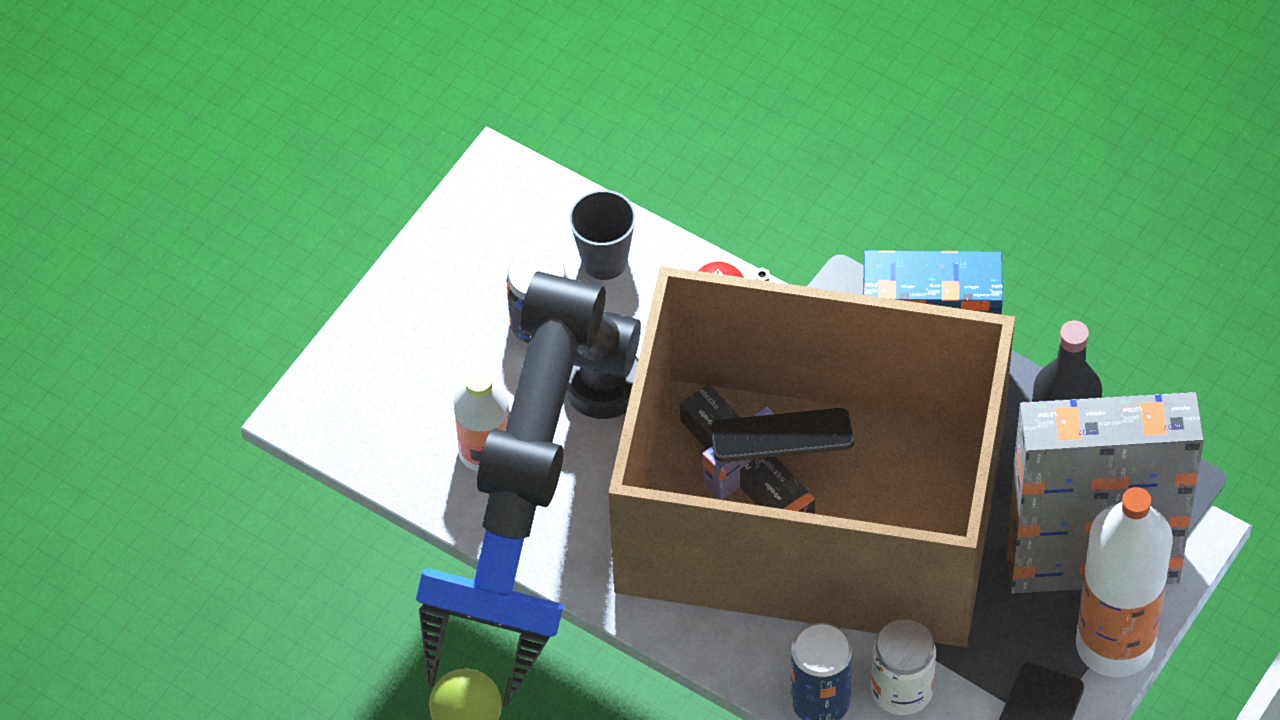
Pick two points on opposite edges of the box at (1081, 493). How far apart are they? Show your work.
Actual size: about 19.9 cm
Edges: (1011, 498), (1195, 487)
Apparent size = sqrt((1195 - 1011)^2 + (498 - 487)^2) = 184 px
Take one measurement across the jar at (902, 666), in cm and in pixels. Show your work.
Actual size: about 6.8 cm
Edges: (872, 665), (934, 668)
Apparent size = sqrt((934 - 872)^2 + (668 - 665)^2) = 62 px
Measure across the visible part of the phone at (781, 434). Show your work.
Actual size: about 15.6 cm
Edges: (712, 441), (851, 427)
Apparent size = sqrt((851 - 712)^2 + (441 - 427)^2) = 140 px
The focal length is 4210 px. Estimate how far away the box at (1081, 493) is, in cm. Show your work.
Depth = focal length * actual size / apparent size = 4210 * 19.9 / 184 = 455.3 cm
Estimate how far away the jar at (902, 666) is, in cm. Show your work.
Depth = focal length * actual size / apparent size = 4210 * 6.8 / 62 = 461.7 cm
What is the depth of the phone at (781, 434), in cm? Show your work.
Depth = focal length * actual size / apparent size = 4210 * 15.6 / 140 = 469.1 cm
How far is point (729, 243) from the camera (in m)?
5.83
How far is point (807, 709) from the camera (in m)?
4.62
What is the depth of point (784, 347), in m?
4.78
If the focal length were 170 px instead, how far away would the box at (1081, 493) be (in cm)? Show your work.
Depth = focal length * actual size / apparent size = 170 * 19.9 / 184 = 18.4 cm
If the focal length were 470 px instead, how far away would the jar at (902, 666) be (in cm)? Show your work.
Depth = focal length * actual size / apparent size = 470 * 6.8 / 62 = 51.5 cm
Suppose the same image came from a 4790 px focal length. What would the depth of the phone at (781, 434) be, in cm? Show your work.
Depth = focal length * actual size / apparent size = 4790 * 15.6 / 140 = 533.7 cm
